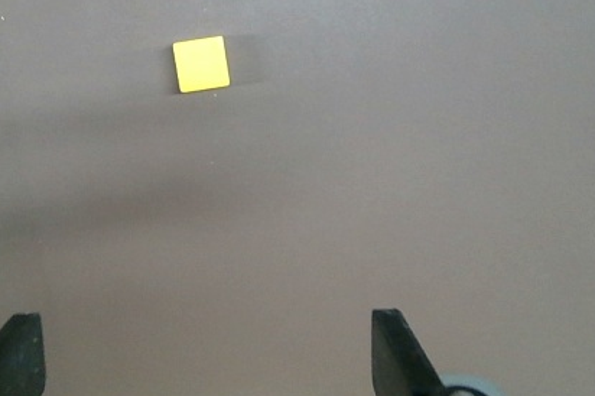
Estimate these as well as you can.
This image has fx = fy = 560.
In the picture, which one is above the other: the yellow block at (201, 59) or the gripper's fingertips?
The yellow block at (201, 59)
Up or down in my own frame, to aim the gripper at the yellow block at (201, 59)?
Up
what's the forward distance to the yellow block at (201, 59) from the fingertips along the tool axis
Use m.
0.404 meters
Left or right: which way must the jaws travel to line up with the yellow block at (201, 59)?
Left
